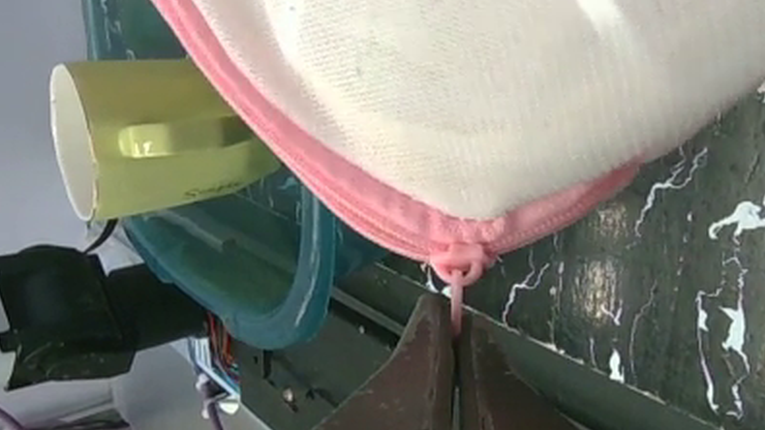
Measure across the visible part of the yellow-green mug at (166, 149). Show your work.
Real size ~ 7.6 cm
Opposite edges: (148, 61), (177, 204)
Apparent size = sqrt((177 - 148)**2 + (204 - 61)**2) = 146 px
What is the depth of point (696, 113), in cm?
11.2
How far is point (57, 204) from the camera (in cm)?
79.0
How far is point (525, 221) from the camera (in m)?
0.12
